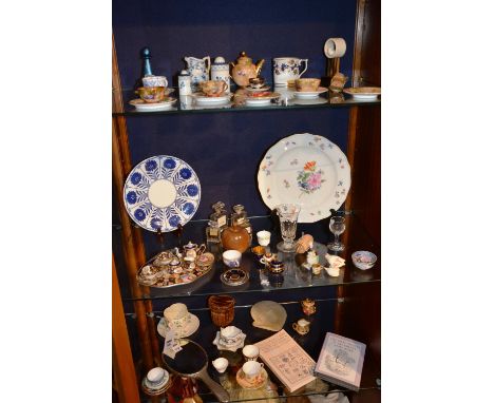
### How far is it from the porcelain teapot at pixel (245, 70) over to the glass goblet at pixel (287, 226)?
0.43 meters

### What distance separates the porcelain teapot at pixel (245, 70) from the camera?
1.46 meters

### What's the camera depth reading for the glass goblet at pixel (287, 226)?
1.56 meters

